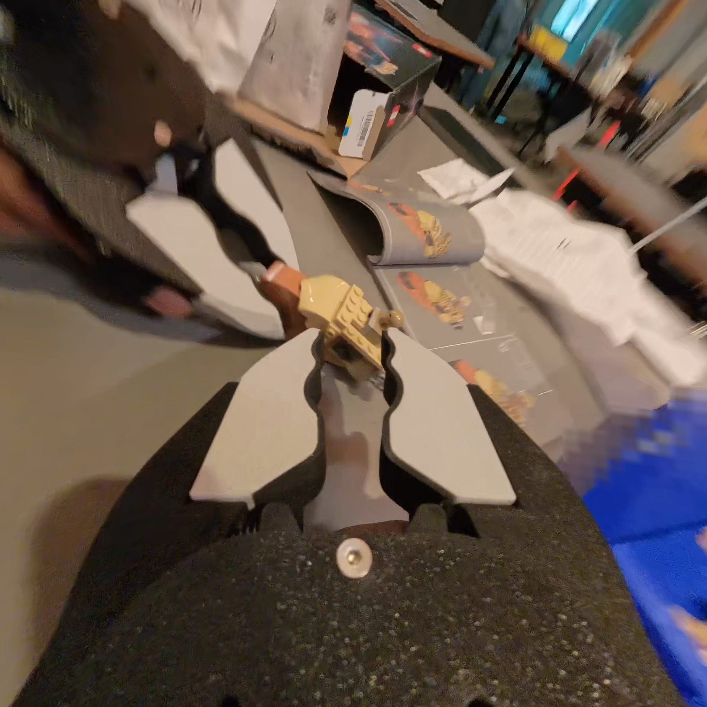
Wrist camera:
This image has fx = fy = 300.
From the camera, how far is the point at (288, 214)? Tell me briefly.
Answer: Roughly 267 millimetres.
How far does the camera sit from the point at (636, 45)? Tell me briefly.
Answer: I'd say 4370 millimetres.
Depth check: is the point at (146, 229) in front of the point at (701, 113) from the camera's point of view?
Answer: yes
